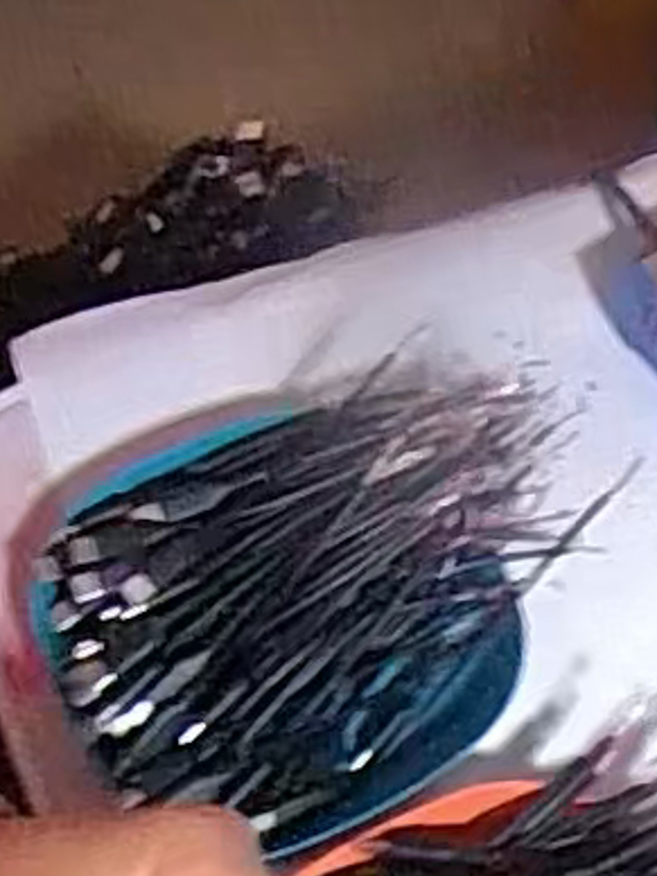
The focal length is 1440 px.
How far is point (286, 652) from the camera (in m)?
0.438
